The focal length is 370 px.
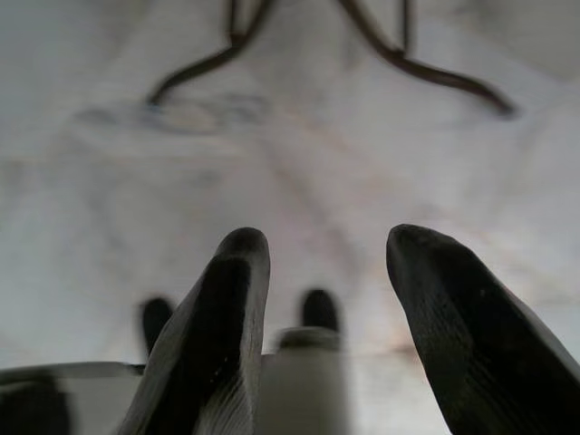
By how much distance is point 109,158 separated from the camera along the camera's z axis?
0.760 metres

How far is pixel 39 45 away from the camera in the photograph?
2.678ft

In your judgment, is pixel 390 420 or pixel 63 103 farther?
pixel 63 103

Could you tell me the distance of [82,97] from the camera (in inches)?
31.15

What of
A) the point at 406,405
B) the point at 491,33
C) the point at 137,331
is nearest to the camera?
the point at 406,405

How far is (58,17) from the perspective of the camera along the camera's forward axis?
32.16 inches

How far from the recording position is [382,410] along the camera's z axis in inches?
22.65

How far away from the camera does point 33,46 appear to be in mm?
818

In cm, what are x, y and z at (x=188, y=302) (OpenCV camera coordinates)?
(-1.8, 1.6, 6.6)

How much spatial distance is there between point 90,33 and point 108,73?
10.7 cm

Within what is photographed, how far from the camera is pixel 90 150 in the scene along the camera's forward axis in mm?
770

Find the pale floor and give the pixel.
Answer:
(290,153)

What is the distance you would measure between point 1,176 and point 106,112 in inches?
10.58

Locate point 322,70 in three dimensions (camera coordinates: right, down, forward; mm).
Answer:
(66, -280, 713)

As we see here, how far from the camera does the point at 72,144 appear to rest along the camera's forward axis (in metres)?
0.779

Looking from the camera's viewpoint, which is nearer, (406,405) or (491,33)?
(406,405)

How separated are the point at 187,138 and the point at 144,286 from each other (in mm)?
299

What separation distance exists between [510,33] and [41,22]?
3.322 ft
